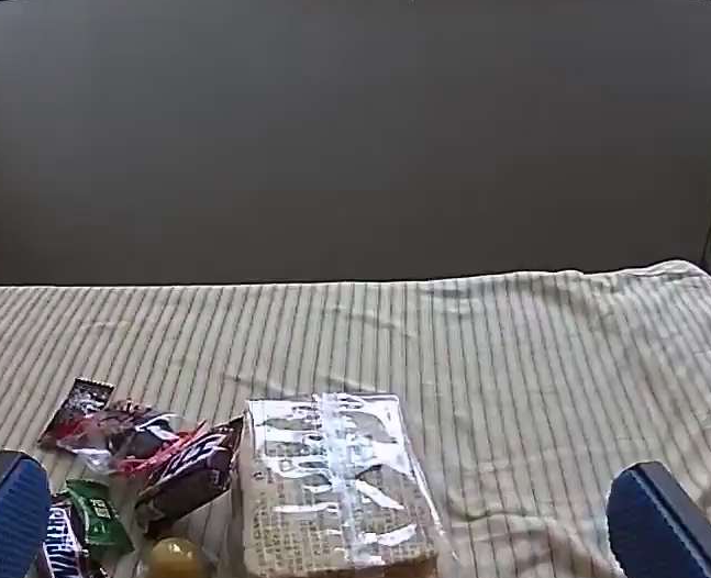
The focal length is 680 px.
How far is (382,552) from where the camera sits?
10.24 inches

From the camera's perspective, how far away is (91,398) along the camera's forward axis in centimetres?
37.4

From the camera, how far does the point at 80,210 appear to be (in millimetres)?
897

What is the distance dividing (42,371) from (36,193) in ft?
1.89

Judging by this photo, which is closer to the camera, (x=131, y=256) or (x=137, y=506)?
(x=137, y=506)

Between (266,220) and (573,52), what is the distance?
46.8 cm

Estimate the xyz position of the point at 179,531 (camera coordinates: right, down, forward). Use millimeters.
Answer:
(-84, 118, 306)

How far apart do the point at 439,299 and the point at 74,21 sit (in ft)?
2.02

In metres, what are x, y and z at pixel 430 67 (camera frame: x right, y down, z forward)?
(0.095, -0.276, 0.814)

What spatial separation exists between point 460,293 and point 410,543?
243 mm

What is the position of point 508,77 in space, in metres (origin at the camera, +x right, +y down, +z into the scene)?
(0.197, -0.269, 0.822)

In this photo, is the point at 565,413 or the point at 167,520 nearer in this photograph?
the point at 167,520

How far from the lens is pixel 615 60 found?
31.96 inches

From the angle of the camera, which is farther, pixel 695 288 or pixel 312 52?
pixel 312 52

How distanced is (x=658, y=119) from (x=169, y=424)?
2.604 feet

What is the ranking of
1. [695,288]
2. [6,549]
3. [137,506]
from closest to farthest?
[6,549] < [137,506] < [695,288]

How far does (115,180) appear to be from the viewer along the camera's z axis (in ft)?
2.88

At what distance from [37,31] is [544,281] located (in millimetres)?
700

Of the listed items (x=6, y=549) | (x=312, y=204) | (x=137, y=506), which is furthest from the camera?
(x=312, y=204)

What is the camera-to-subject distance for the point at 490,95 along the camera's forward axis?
2.738 ft

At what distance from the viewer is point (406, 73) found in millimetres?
817

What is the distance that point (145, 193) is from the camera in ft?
2.91

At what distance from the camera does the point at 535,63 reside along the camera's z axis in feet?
2.67
